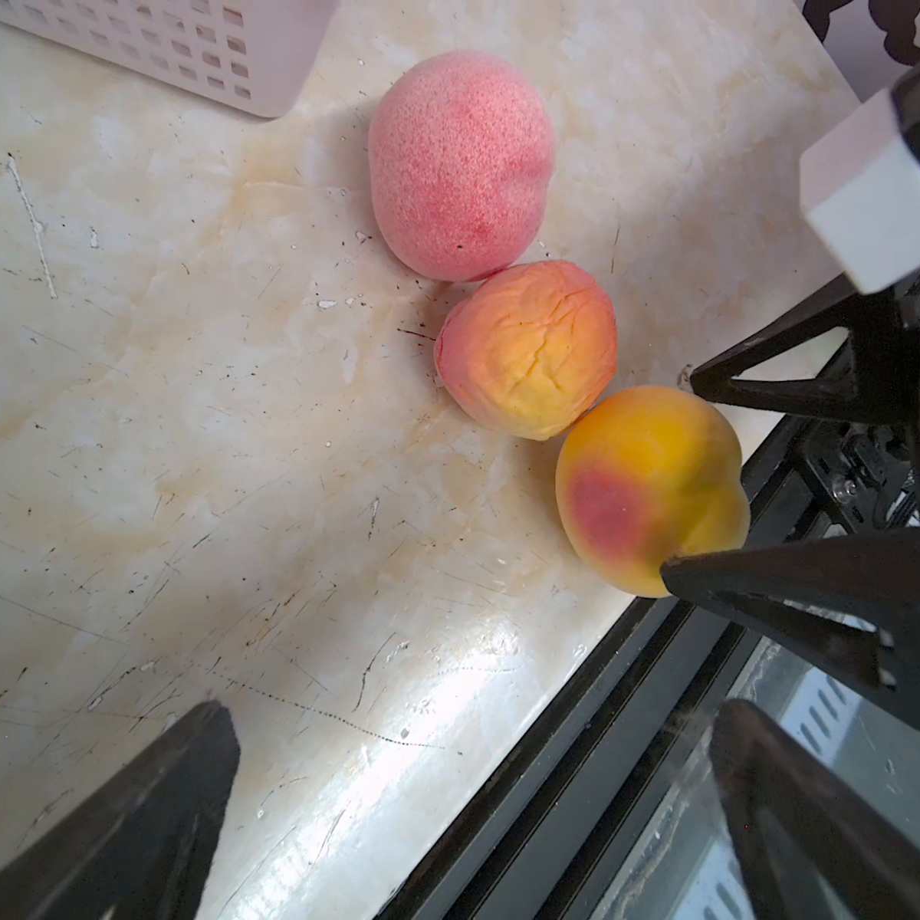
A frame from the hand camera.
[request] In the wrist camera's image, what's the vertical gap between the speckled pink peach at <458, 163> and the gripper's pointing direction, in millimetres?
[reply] Up: 88 mm.
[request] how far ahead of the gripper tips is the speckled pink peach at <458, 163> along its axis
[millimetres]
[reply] 149 mm.
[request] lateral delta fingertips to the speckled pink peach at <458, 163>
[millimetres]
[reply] Left: 3 mm.
